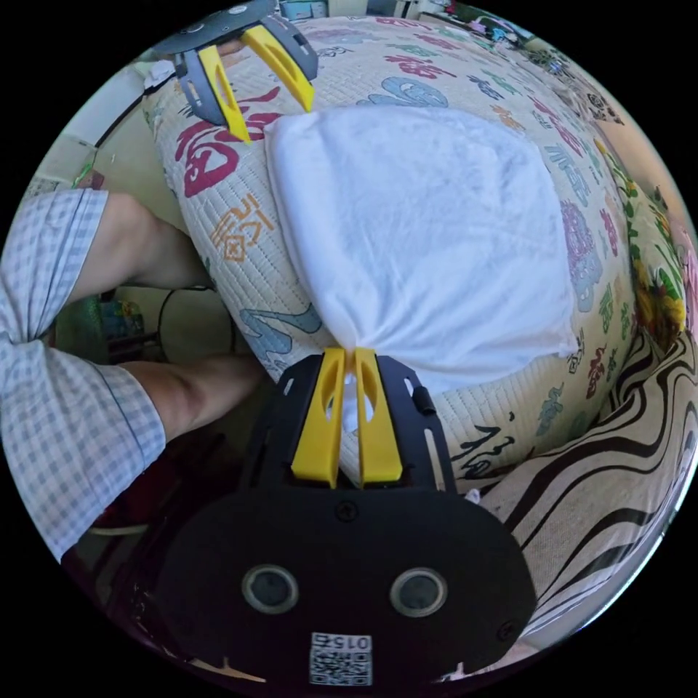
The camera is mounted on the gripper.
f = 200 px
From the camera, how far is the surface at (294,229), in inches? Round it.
6
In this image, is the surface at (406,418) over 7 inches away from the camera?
Nope.
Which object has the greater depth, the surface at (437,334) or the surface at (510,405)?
surface at (510,405)
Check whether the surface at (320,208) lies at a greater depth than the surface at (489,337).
Nope.
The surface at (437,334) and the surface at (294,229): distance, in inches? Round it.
6
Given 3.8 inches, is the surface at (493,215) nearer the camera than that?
Nope.
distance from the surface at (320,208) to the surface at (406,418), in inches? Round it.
7
